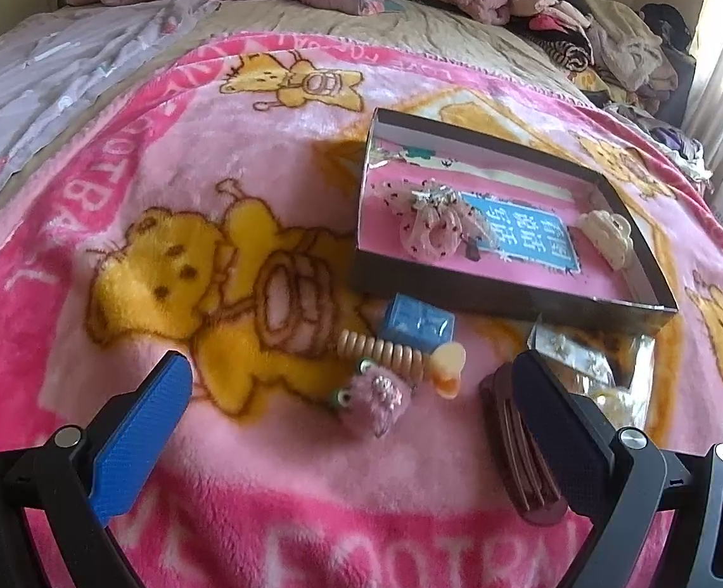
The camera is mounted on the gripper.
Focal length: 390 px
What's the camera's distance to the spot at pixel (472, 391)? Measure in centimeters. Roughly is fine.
Depth: 24 cm.

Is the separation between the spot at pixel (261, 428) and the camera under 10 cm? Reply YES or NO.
NO

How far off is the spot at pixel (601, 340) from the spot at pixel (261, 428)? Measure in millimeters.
That's roughly 271 mm.

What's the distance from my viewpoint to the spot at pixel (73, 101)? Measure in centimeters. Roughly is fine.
38 cm, roughly.

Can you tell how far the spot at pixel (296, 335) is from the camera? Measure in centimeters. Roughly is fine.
The depth is 24 cm.

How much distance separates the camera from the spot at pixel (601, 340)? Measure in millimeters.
Close to 285 mm.

